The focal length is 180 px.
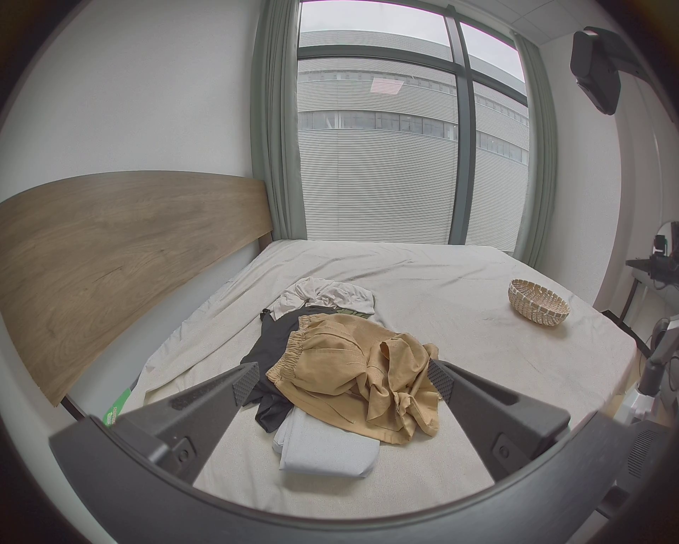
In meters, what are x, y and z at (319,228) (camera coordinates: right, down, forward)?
(-0.167, -0.368, 1.486)

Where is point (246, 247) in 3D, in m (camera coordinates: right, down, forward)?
(-0.592, -0.160, 1.087)

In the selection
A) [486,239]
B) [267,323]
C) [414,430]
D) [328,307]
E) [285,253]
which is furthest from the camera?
[486,239]

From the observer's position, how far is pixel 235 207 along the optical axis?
860 mm

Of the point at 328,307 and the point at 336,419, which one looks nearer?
the point at 336,419

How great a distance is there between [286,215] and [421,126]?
4.323 ft

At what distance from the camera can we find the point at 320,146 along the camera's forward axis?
1.259 m

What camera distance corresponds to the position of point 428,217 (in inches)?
58.09

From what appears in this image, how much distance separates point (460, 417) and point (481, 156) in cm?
192.4

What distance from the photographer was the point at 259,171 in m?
1.187

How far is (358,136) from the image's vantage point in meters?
1.229

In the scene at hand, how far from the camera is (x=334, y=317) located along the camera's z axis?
0.382 m

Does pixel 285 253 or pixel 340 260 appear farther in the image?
pixel 285 253

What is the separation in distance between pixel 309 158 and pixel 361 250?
0.849 metres

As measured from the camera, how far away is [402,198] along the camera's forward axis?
1415 millimetres

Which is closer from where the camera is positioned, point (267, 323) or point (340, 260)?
point (267, 323)

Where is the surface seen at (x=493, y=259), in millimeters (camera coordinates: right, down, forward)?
(1101, -94, 1075)

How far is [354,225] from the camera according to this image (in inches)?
58.48

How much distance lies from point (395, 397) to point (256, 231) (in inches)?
45.22

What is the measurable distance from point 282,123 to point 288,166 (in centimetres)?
31.5

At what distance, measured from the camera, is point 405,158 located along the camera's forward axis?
4.231 ft

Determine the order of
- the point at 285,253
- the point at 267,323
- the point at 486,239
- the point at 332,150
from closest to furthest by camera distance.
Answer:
the point at 267,323 < the point at 285,253 < the point at 332,150 < the point at 486,239

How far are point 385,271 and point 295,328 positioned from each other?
560 mm
